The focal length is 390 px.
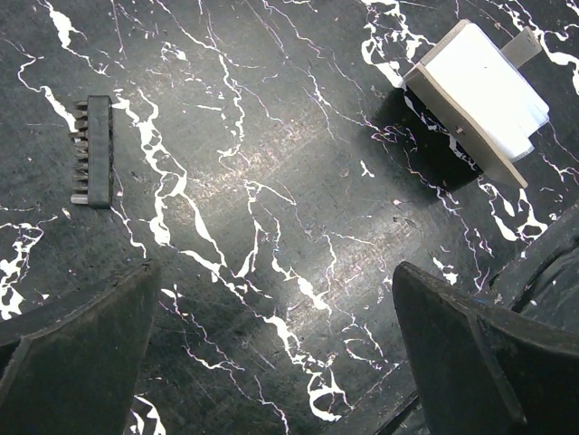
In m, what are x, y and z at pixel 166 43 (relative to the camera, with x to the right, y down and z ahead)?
(-0.091, -0.128, 0.287)

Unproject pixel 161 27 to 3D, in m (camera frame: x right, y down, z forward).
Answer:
(-0.095, -0.141, 0.288)

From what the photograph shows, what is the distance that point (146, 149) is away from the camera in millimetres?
276

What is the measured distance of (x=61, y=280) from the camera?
0.26 metres

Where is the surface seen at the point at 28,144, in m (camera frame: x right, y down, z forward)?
(-0.179, -0.050, 0.262)

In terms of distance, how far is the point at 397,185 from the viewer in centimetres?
30.9

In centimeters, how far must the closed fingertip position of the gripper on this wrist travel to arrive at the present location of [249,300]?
13.7

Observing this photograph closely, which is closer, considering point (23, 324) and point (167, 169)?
point (23, 324)

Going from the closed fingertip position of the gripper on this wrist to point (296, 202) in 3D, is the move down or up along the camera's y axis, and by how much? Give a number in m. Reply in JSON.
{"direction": "up", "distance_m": 0.030}

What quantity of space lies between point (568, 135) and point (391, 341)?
240 mm

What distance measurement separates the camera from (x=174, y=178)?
0.28 metres

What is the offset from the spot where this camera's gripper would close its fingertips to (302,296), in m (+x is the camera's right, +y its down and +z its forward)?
(0.015, 0.039, 0.136)

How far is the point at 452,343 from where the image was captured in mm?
99

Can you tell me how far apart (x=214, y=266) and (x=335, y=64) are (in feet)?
0.60

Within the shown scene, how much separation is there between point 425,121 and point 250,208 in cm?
16.0

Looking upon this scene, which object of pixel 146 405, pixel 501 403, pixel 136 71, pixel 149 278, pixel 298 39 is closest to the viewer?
pixel 501 403

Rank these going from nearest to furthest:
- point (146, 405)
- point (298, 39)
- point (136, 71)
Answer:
point (146, 405), point (136, 71), point (298, 39)

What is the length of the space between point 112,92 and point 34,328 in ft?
0.78

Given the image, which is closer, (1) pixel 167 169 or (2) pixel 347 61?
(1) pixel 167 169

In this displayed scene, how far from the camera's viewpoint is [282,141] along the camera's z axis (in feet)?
0.97

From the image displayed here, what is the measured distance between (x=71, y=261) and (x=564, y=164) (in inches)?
15.79

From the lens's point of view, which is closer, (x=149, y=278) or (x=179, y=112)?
(x=149, y=278)

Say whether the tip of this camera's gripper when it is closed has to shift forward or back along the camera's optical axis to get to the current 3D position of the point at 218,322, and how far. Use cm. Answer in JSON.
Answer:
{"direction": "forward", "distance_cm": 12.3}

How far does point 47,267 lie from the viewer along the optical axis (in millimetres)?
255

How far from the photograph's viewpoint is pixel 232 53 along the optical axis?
296 mm

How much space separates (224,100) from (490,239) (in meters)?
0.24

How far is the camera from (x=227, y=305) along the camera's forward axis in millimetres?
275
